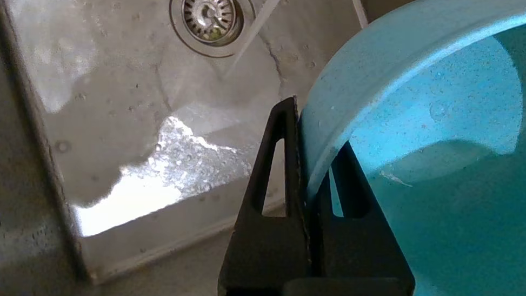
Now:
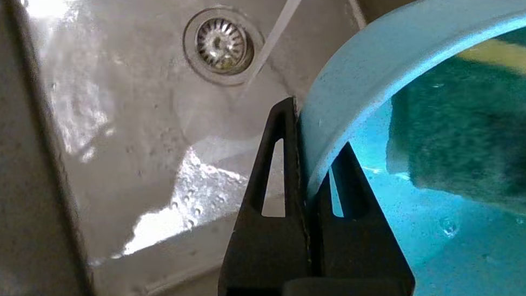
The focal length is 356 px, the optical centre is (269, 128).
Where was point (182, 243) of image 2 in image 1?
[169, 213]
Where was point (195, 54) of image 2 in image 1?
[182, 22]
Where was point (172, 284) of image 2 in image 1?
[160, 254]
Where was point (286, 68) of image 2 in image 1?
[276, 40]
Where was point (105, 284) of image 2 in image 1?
[93, 254]
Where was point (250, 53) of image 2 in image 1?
[239, 22]
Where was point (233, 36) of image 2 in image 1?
[222, 4]
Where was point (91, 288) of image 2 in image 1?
[79, 258]
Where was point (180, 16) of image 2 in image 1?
out of view
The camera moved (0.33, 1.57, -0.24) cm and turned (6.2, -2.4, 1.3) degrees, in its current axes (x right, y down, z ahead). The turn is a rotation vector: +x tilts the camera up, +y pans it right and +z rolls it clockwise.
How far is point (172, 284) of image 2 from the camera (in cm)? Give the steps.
In image 1: (160, 254)
Lens distortion: small
Corrected for the turn = (160, 254) rotated by (-6.2, 2.4, -1.3) degrees = (175, 300)
Disparity in y = 300 - 284 = 16 px
Pixels from centre = 300 - 128 = 172 px
Depth = (focal length × move down - pixels from centre × move ahead) / disparity = (356 × 1.57 - 172 × (-0.24)) / 16 = (558.92 - (-41.28)) / 16 = 600.2 / 16 = 37.5 cm
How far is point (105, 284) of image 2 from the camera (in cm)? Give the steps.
In image 1: (93, 254)
Lens distortion: small
Corrected for the turn = (93, 254) rotated by (-6.2, 2.4, -1.3) degrees = (107, 300)
Disparity in y = 300 - 284 = 16 px
Pixels from centre = 300 - 128 = 172 px
Depth = (focal length × move down - pixels from centre × move ahead) / disparity = (356 × 1.57 - 172 × (-0.24)) / 16 = (558.92 - (-41.28)) / 16 = 600.2 / 16 = 37.5 cm
